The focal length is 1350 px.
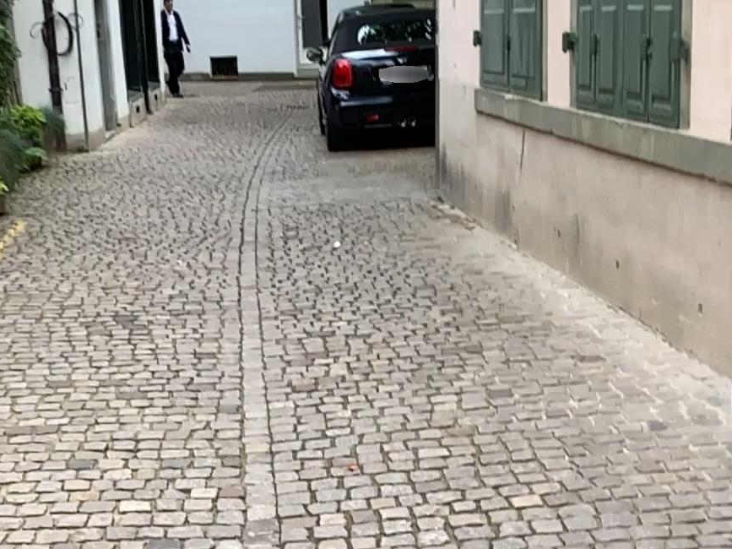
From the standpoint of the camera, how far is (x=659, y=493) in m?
4.07

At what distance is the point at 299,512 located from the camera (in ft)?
13.2

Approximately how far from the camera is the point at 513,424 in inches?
189

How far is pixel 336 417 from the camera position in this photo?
4937mm

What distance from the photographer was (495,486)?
418 cm

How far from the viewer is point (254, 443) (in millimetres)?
4678

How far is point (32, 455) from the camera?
4550mm
